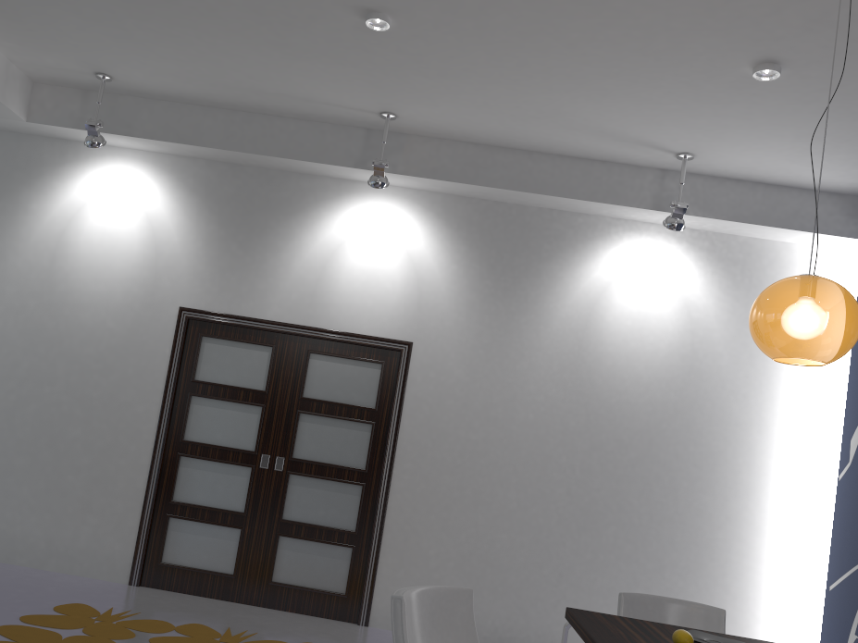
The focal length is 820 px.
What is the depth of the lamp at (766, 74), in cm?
416.5
